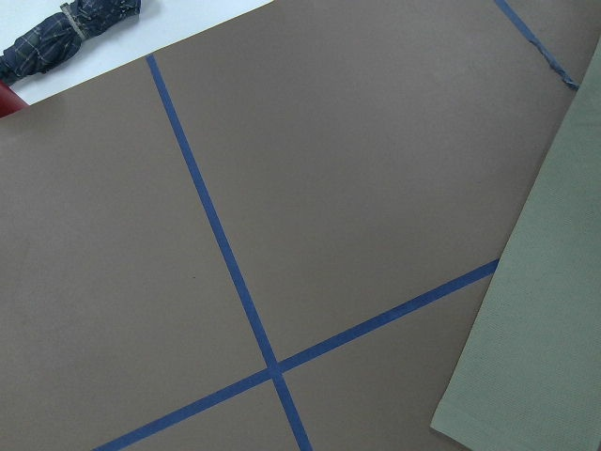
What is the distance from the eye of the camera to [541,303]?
0.392 m

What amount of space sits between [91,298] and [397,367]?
0.993 ft

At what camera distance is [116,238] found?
0.454 meters

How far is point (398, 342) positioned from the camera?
1.290 feet

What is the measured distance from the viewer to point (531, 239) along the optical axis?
1.350ft

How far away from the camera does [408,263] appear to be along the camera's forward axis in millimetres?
416

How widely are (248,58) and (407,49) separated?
18.3 cm

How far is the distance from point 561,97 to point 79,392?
1.850ft

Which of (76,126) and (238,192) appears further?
(76,126)

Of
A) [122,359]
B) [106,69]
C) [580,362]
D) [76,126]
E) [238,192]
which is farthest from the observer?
[106,69]

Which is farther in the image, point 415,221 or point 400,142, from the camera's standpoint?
point 400,142

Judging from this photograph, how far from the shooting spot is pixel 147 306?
1.399ft

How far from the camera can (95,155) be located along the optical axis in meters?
0.490

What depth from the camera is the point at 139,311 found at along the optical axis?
0.426 meters

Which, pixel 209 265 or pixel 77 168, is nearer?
pixel 209 265

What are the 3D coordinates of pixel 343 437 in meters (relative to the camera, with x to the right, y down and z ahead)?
(0.036, 0.179, 0.372)

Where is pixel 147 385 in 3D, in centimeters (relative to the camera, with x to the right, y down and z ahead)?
(-14.1, 14.5, 40.2)

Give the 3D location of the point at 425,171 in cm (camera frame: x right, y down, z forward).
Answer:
(12.7, -5.8, 44.5)

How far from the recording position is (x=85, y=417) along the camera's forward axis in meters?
0.398

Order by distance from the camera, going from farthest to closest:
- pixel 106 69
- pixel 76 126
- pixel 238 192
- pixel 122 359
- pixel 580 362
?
pixel 106 69 → pixel 76 126 → pixel 238 192 → pixel 122 359 → pixel 580 362

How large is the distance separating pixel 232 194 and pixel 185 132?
9.7cm

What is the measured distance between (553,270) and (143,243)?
397 mm

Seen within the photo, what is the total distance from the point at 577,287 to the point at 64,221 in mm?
511
